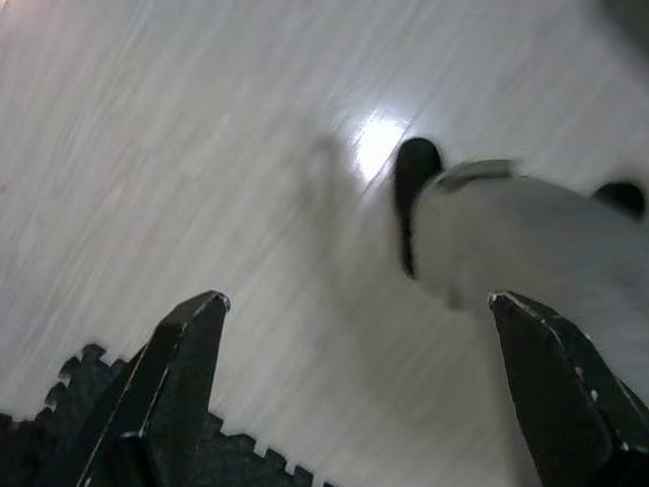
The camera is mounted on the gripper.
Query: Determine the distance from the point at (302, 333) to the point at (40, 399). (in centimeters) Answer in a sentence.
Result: distance from the point at (302, 333) to the point at (40, 399) is roughly 40.1 centimetres
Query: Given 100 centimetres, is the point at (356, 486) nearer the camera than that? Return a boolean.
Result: true
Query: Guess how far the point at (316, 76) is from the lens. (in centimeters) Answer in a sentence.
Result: The camera sees the point at (316, 76) at a depth of 58.6 centimetres.
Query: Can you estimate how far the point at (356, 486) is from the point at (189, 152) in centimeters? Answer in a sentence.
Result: Taking depth into account, the point at (189, 152) and the point at (356, 486) are 54.0 centimetres apart.
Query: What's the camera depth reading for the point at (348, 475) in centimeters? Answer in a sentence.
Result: Seen from the camera, the point at (348, 475) lies at a depth of 68.0 centimetres.
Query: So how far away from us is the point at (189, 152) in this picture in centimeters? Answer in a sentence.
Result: The range from the camera to the point at (189, 152) is 60.7 centimetres.
